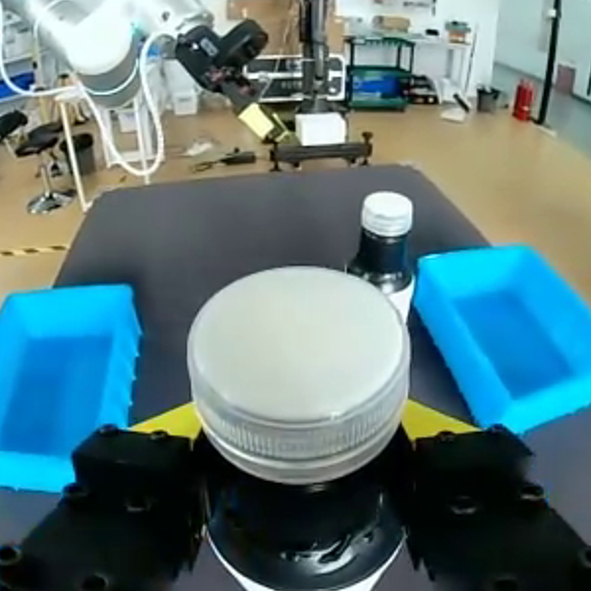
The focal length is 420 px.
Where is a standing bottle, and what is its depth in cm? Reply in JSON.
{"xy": [383, 239], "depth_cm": 32.7}
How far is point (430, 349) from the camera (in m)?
0.458
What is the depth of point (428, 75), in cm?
455.4
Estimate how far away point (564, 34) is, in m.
3.362
